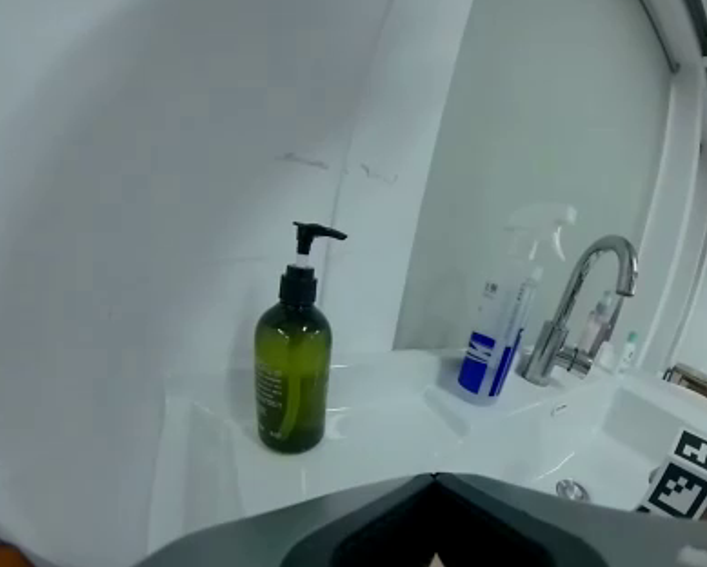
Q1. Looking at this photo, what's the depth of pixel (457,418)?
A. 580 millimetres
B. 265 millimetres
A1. B. 265 millimetres

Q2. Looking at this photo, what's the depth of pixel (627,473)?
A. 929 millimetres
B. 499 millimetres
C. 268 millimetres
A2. C. 268 millimetres

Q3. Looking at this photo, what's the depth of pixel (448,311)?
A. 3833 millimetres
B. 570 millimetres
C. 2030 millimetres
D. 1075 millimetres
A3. B. 570 millimetres

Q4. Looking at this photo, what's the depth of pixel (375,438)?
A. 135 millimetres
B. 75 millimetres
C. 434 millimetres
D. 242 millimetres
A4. D. 242 millimetres

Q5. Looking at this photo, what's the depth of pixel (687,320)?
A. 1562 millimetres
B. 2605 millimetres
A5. A. 1562 millimetres

